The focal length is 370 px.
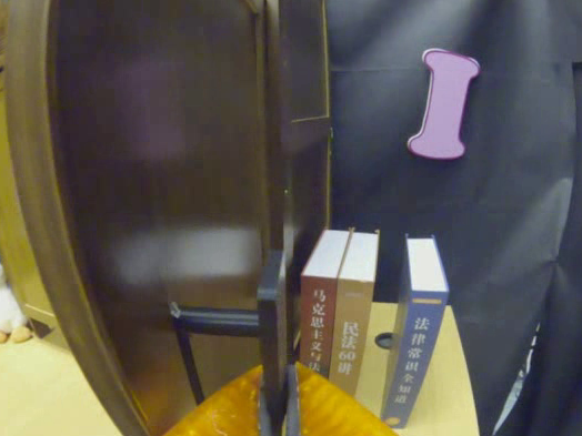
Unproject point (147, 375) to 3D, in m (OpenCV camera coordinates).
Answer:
(-0.058, 0.072, 0.123)

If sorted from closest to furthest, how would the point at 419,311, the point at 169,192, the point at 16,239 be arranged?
the point at 169,192 < the point at 419,311 < the point at 16,239

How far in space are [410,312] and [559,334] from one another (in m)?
0.702

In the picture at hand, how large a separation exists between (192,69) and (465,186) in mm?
801

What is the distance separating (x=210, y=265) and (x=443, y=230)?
2.539ft

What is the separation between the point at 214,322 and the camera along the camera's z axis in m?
0.140

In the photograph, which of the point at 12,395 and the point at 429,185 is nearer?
the point at 12,395

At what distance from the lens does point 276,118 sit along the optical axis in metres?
0.306

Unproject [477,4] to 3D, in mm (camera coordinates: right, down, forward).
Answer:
(481, -623, 661)

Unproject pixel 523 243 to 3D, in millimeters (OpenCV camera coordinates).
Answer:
(622, 70, 801)

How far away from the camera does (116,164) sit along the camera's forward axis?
10.9 centimetres

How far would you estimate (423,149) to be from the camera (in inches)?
31.08

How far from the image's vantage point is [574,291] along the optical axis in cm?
65.2

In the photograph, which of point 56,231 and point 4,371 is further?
point 4,371

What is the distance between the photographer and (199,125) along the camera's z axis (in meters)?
0.176

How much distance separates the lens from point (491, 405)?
90.3 cm

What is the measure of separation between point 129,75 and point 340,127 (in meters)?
0.729

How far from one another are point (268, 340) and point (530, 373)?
1.085 metres

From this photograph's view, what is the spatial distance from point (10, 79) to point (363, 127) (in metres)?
0.786

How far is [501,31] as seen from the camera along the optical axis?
67.2 centimetres

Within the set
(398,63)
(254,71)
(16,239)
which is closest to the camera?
(254,71)

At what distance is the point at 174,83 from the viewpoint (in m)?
0.146

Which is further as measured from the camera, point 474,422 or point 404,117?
point 404,117
